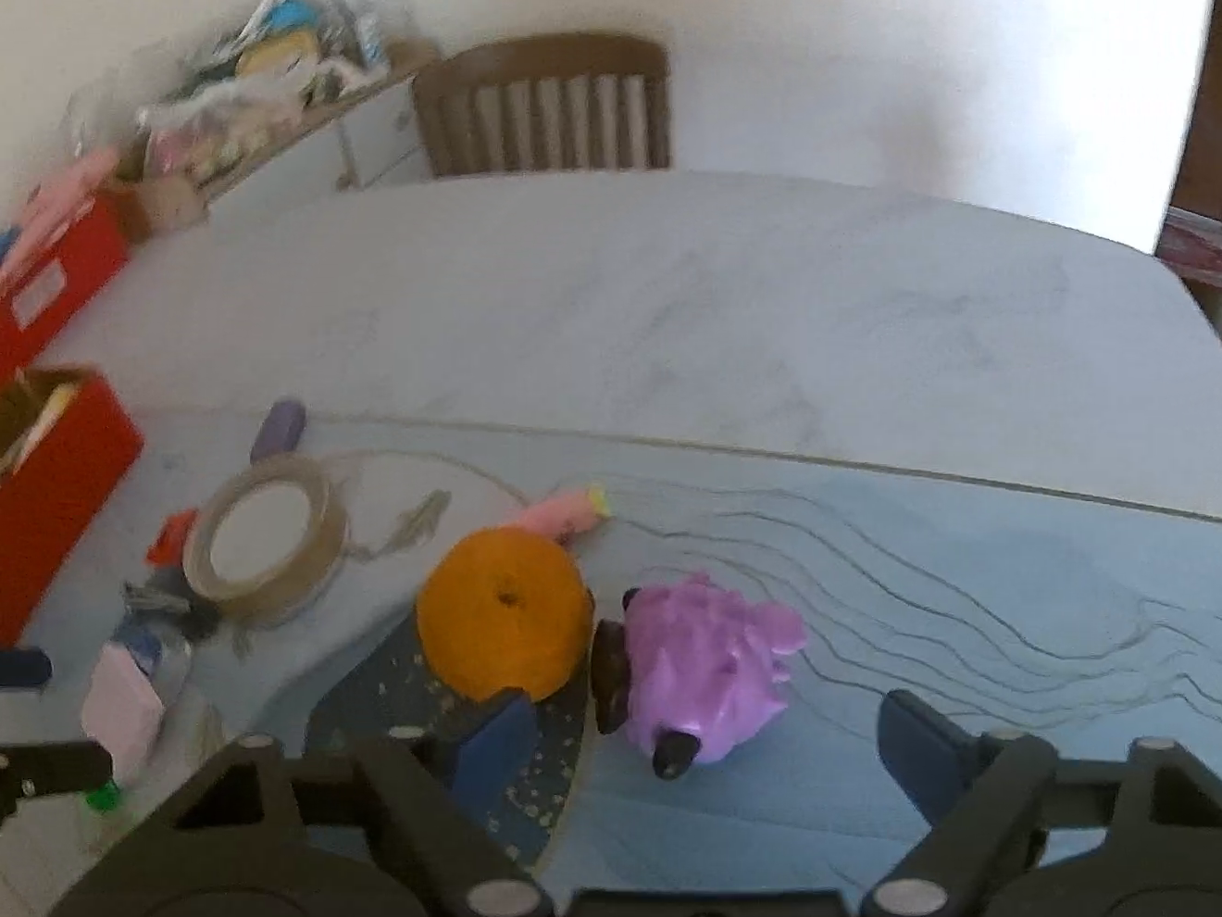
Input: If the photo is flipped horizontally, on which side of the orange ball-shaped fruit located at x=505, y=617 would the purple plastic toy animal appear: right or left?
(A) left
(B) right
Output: (A)
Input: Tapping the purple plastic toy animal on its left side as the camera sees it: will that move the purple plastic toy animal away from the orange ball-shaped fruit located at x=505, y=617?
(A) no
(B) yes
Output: (B)
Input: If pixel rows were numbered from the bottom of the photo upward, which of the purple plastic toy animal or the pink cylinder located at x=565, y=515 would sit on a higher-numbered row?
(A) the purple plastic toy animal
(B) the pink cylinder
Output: (B)
